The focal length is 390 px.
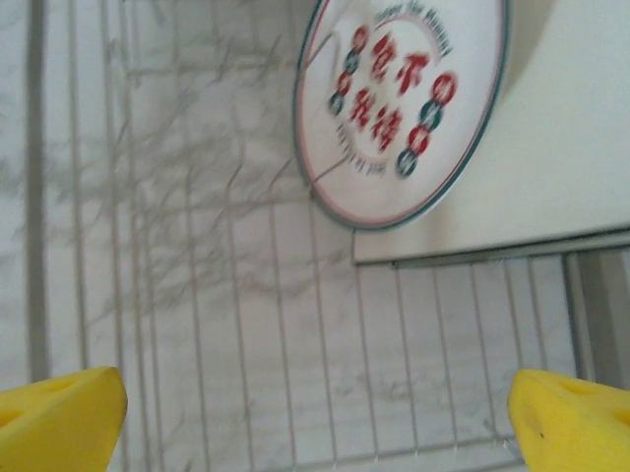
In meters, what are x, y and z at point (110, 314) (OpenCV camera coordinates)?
(-0.157, 0.058, 0.297)

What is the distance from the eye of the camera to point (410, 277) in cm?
31.9

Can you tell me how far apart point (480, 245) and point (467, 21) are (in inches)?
4.37

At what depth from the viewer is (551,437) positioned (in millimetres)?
79

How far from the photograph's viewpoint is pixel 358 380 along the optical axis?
1.007ft

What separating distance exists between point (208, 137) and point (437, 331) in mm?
246

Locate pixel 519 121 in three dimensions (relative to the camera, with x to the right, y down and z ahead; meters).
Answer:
(0.099, -0.057, 0.187)

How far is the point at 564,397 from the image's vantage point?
0.245ft

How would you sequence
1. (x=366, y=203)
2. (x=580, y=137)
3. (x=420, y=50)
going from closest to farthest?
(x=580, y=137) < (x=420, y=50) < (x=366, y=203)

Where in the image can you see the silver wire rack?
(196,295)

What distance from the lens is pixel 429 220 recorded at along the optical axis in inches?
9.20

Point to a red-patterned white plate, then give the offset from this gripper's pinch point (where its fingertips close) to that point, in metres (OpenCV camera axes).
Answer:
(404,108), offset (0.052, -0.113, 0.134)

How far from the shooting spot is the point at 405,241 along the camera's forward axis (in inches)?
9.73

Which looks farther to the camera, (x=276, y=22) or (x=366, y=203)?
(x=276, y=22)

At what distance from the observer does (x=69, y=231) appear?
0.300 metres

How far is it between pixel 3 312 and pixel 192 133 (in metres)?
0.198

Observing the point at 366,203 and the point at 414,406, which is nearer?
the point at 366,203

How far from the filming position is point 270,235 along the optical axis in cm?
31.3

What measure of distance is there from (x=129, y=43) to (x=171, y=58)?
0.121ft
